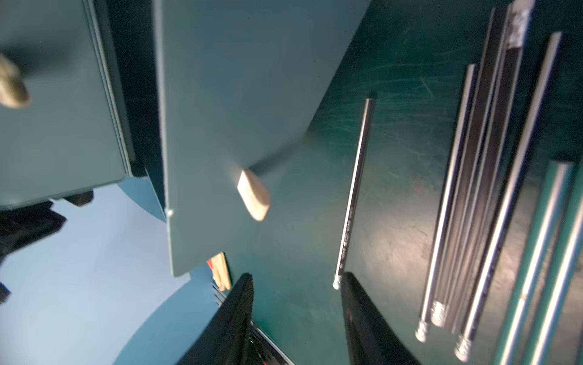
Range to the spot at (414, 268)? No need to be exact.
16 cm.
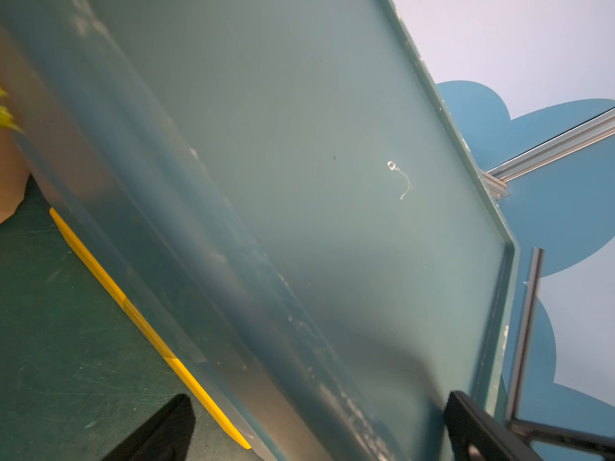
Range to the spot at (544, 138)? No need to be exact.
53 cm.
